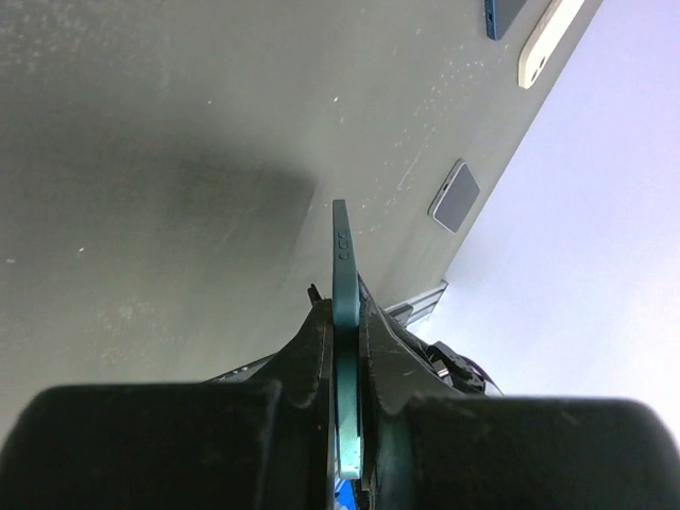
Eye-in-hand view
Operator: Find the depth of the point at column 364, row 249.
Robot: 37.1cm
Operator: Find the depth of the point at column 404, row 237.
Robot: 44.7cm
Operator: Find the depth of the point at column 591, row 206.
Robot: 69.2cm
